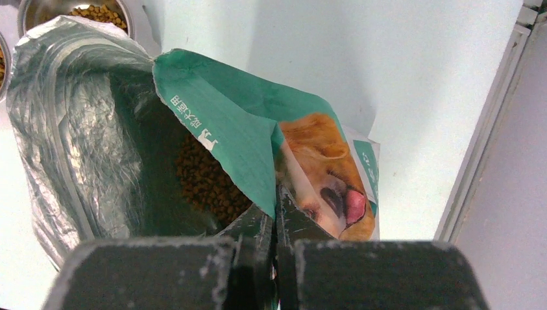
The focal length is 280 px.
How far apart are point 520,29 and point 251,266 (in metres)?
0.63

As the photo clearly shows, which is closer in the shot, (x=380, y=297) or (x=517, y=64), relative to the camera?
(x=380, y=297)

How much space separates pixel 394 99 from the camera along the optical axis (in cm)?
43.6

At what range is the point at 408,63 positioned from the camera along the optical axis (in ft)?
1.42

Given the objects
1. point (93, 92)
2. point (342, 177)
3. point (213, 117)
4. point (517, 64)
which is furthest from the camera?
point (517, 64)

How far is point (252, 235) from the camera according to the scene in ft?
0.27

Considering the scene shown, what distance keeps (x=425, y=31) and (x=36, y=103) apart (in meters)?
0.49

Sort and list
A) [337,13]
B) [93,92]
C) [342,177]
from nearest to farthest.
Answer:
[93,92], [342,177], [337,13]

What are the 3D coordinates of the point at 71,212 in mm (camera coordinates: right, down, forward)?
(-98, 28, 134)

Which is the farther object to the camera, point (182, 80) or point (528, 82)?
point (528, 82)

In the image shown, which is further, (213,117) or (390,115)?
(390,115)

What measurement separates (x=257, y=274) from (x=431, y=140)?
48.0cm

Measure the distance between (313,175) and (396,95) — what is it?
1.126ft

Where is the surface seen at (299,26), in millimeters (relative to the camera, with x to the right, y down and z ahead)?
(38, -189, 412)

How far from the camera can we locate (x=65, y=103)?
130 mm

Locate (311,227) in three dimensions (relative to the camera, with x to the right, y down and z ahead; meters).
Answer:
(0.012, 0.023, 0.087)

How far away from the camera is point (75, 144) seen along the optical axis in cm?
13.6

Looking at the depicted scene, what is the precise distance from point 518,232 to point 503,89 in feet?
0.77

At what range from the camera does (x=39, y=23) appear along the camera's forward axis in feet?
1.15

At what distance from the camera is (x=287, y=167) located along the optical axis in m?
0.14

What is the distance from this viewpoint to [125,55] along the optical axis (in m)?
0.14

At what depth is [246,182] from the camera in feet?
0.36

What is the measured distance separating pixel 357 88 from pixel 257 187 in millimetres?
365
